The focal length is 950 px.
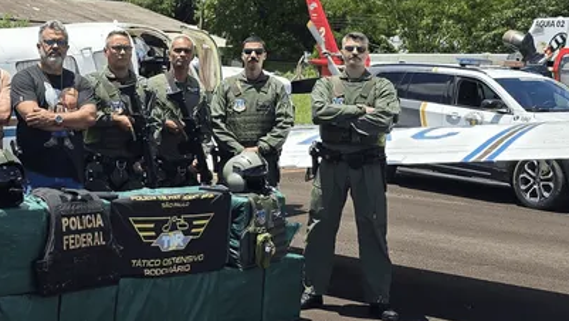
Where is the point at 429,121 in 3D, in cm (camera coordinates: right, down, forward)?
(208, -57, 1408)

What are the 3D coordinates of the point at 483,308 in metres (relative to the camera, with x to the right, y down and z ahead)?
(1.53, 1.15, 7.66)

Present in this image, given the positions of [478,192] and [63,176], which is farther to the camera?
[478,192]

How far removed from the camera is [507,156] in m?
7.25

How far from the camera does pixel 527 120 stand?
42.5ft

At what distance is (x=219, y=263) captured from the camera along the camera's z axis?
6214mm

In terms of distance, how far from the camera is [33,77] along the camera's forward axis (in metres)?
6.35

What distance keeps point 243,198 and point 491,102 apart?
7.93 m

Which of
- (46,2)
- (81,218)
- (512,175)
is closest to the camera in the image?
(81,218)

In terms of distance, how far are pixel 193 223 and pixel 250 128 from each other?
1583mm

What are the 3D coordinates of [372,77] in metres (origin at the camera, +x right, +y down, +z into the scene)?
(0.66, -0.63, 7.30)

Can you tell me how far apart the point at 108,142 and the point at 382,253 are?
85.5 inches

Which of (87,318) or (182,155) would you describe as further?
(182,155)

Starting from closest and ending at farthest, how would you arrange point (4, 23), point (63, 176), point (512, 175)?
point (63, 176) < point (512, 175) < point (4, 23)

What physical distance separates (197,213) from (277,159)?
5.38 feet

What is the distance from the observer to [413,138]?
8133 millimetres

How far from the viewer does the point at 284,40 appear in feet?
196

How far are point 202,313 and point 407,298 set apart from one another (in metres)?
2.35

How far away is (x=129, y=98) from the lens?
6.95 meters

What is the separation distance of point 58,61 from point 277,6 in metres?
53.8

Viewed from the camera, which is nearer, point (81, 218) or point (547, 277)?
point (81, 218)

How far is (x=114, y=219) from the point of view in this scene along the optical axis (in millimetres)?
5591

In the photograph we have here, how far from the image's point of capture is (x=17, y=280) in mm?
5014
